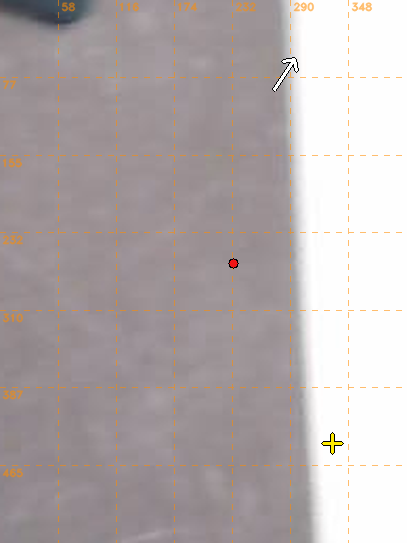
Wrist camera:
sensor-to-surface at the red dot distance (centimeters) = 65.8
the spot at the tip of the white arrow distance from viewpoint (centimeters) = 77.6
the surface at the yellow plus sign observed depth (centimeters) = 79.7
